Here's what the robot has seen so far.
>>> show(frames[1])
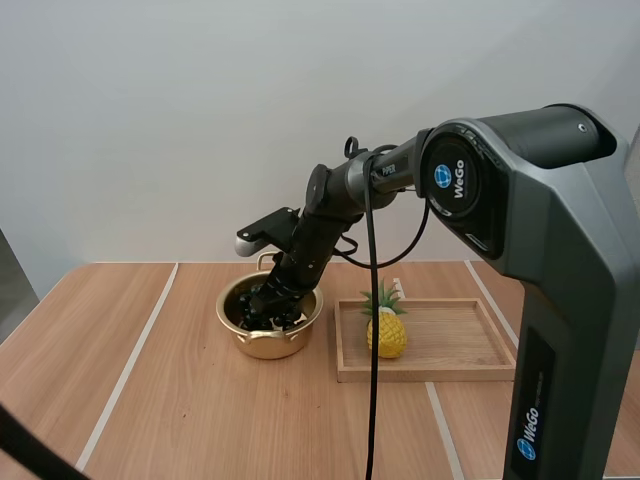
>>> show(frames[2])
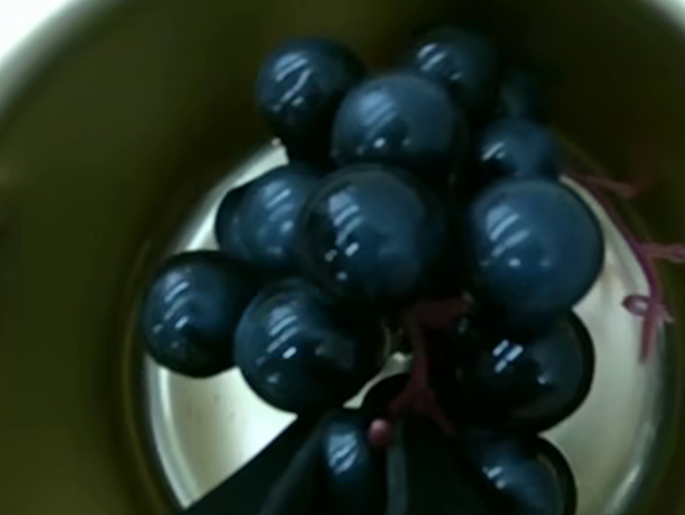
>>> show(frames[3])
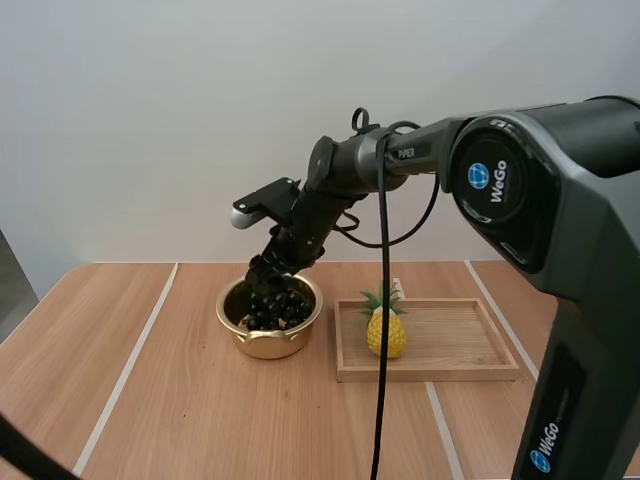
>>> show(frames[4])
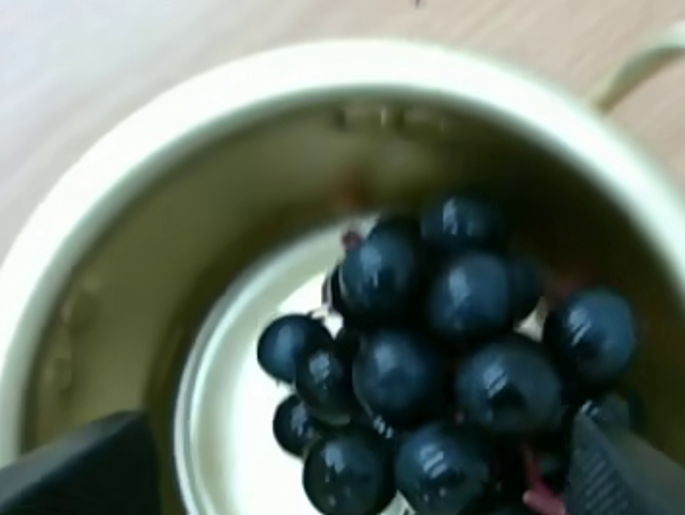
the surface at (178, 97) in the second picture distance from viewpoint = 156 millimetres
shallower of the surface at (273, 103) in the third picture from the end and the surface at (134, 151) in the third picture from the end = The surface at (273, 103) in the third picture from the end
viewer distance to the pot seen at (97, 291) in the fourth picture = 182 millimetres
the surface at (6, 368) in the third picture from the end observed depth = 151 millimetres
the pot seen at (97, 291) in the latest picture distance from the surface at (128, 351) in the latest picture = 26 millimetres
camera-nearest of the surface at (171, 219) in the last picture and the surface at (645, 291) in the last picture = The surface at (645, 291) in the last picture
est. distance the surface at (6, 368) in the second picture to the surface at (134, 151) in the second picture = 48 millimetres
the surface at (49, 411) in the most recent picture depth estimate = 175 millimetres
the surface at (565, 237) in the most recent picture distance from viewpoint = 172 millimetres
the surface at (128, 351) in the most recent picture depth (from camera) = 203 millimetres
